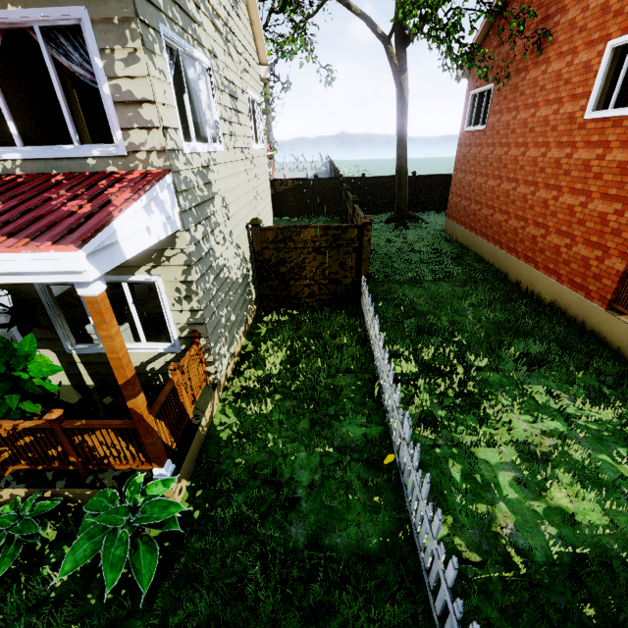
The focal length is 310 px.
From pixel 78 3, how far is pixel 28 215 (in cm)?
234

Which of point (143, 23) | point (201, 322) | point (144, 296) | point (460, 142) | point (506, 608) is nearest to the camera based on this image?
point (506, 608)

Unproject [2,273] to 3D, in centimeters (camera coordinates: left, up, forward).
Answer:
(261, 34, 263)

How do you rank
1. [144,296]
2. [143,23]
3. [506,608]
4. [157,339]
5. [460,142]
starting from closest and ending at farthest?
[506,608] → [143,23] → [157,339] → [144,296] → [460,142]

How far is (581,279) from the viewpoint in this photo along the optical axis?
7.47 metres

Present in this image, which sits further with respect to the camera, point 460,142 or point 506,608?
point 460,142

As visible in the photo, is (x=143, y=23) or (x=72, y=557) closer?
(x=72, y=557)

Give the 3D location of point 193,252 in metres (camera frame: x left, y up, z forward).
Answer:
(1.79, 0.91, 4.68)

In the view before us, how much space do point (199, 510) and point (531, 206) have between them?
11.0 metres

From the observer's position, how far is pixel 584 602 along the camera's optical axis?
3209 millimetres

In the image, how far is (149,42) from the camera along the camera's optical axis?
3.55 meters

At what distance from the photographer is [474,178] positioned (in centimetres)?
1264

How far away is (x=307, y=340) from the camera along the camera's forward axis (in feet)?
24.9

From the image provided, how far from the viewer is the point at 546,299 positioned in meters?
8.53

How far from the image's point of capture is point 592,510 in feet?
12.9

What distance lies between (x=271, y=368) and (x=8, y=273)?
4.44 metres

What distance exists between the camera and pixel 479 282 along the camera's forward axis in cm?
1025

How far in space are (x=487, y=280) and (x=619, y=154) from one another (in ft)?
14.8

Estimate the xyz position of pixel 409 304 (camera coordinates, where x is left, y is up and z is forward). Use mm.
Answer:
(-2759, 269, 9055)

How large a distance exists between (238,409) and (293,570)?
2623 mm

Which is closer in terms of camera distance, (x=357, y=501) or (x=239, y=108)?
(x=357, y=501)

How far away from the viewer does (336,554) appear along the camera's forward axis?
361 centimetres

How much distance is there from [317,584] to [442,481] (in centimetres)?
205
